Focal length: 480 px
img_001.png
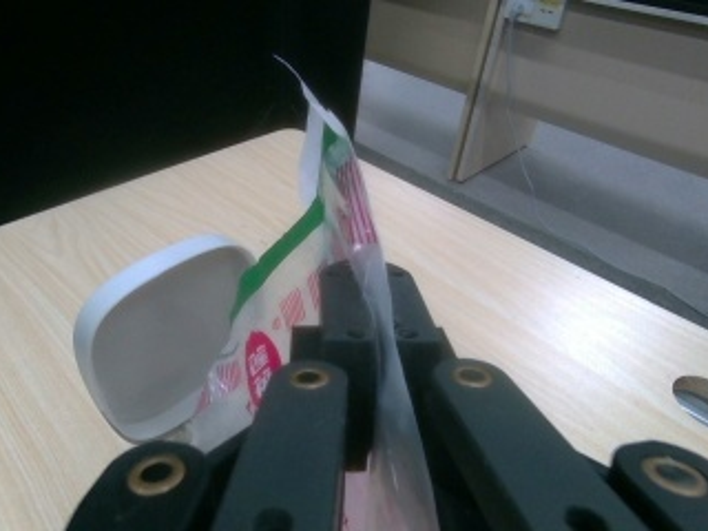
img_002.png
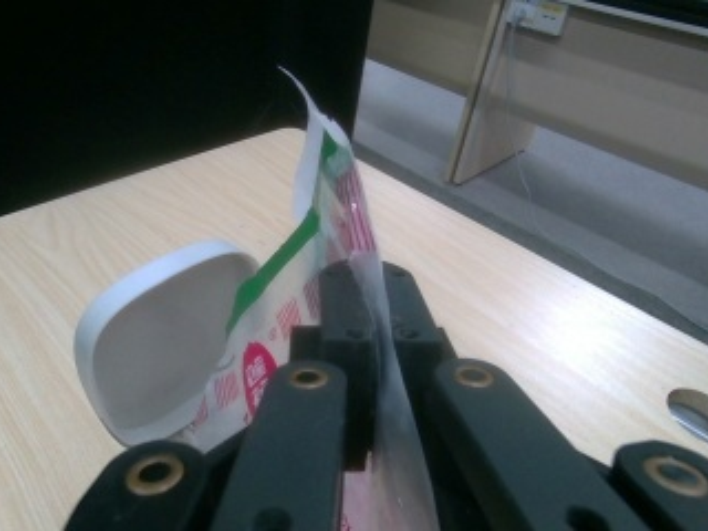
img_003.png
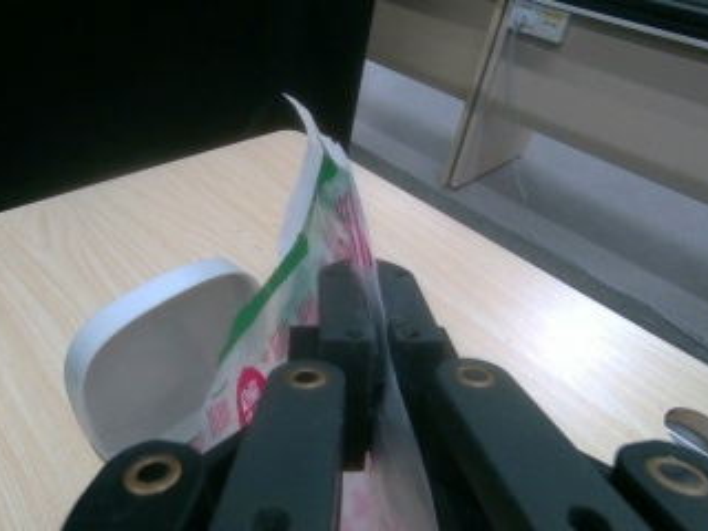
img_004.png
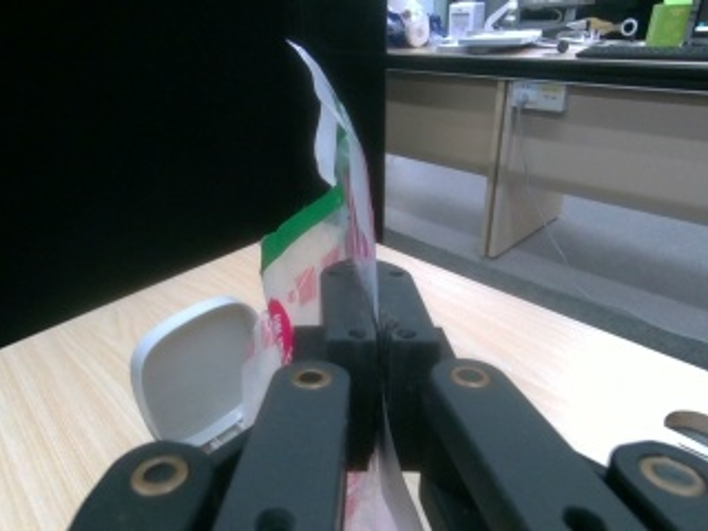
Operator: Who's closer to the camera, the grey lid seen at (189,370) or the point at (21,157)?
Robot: the grey lid seen at (189,370)
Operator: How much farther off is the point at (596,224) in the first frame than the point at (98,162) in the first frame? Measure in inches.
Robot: 38.1 inches
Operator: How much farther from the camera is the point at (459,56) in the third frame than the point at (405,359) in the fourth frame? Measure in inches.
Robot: 62.2 inches
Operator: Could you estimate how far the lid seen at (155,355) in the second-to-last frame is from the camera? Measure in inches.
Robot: 6.2 inches
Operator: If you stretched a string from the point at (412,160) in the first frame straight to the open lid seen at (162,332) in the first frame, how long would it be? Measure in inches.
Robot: 76.6 inches
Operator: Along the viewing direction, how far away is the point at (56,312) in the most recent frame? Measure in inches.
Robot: 33.9 inches
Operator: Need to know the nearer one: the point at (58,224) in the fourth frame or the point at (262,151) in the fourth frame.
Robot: the point at (58,224) in the fourth frame
